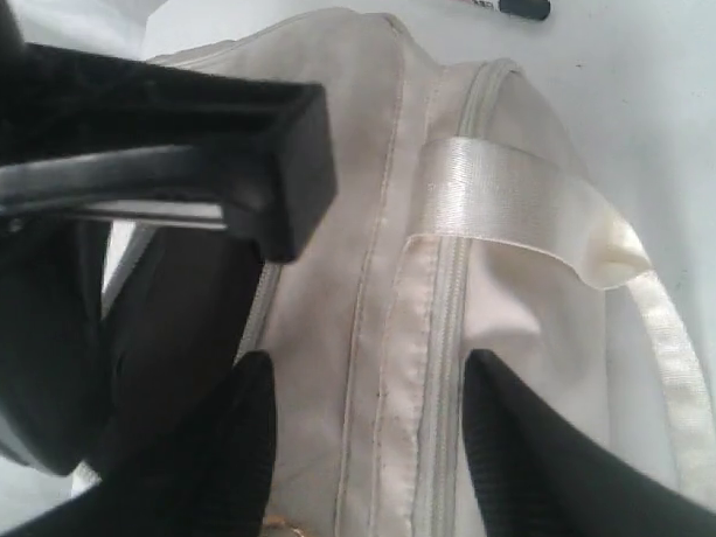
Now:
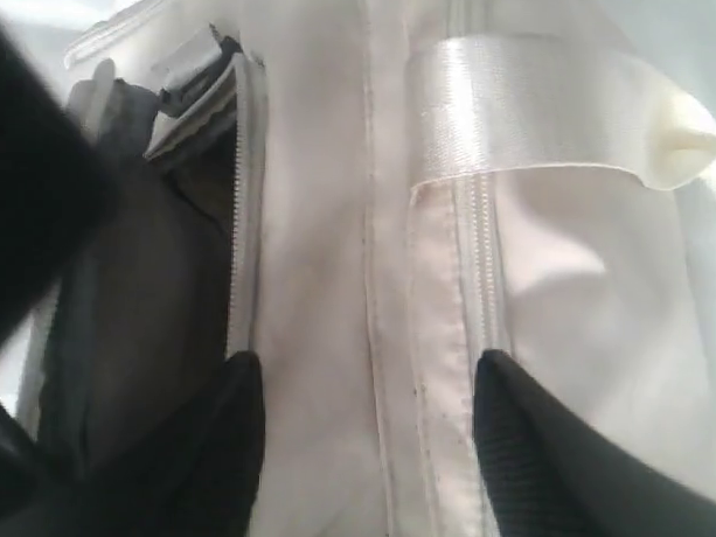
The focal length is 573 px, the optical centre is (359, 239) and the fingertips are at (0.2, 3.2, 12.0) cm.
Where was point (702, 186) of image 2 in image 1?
[627, 293]
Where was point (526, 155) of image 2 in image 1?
[498, 233]
